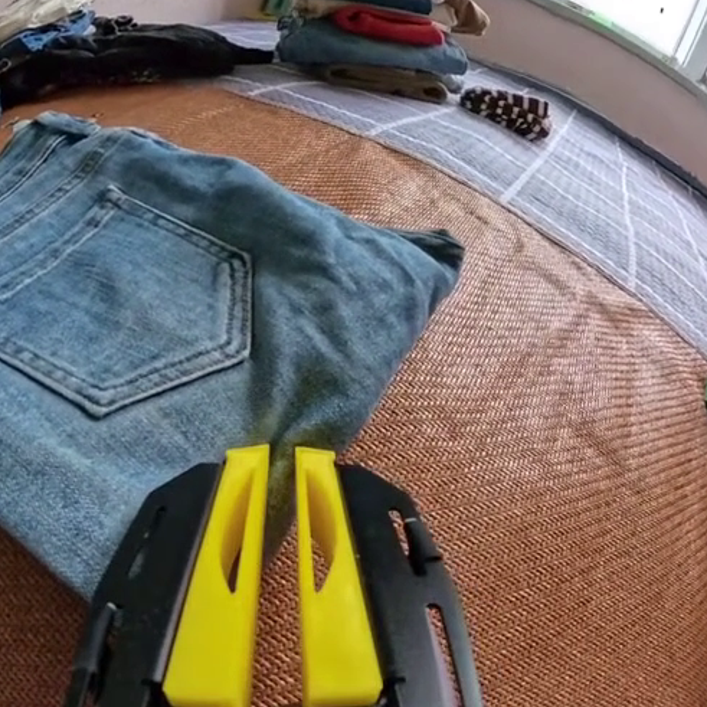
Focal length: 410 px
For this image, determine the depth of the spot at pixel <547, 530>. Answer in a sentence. The spot at pixel <547, 530> lies at roughly 313 millimetres from the camera.
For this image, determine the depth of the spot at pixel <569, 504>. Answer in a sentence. The spot at pixel <569, 504> lies at roughly 337 millimetres from the camera.
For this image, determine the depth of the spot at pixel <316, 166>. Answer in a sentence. The spot at pixel <316, 166> lies at roughly 632 millimetres from the camera.
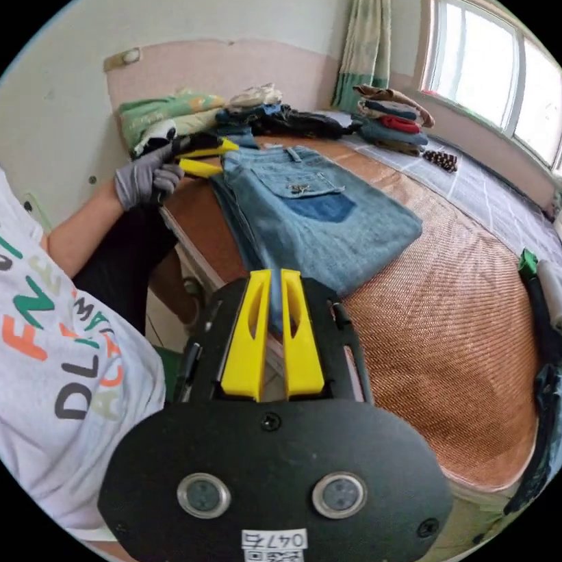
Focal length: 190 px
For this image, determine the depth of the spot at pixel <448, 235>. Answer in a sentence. The spot at pixel <448, 235> lies at roughly 527 millimetres from the camera.
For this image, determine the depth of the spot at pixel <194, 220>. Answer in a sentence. The spot at pixel <194, 220> lies at roughly 512 millimetres from the camera.
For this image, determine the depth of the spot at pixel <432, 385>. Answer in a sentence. The spot at pixel <432, 385> lies at roughly 269 millimetres from the camera.
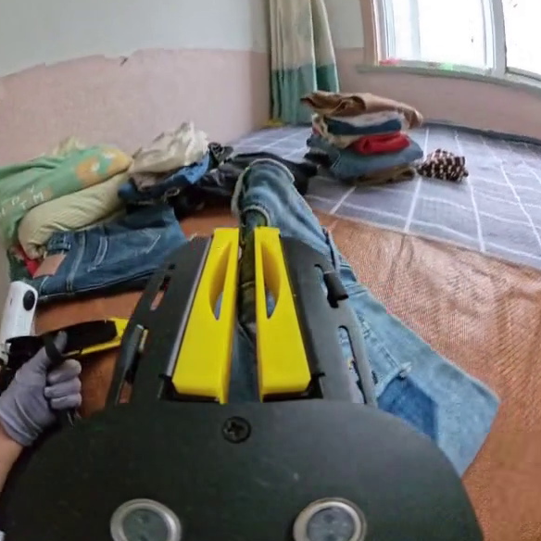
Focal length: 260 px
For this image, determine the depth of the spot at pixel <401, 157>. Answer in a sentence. The spot at pixel <401, 157> lies at roughly 1080 millimetres from the camera.
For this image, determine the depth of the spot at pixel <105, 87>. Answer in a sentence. The spot at pixel <105, 87> lies at roughly 1215 millimetres from the camera.
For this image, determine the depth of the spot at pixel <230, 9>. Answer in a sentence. The spot at pixel <230, 9> lies at roughly 1692 millimetres from the camera.
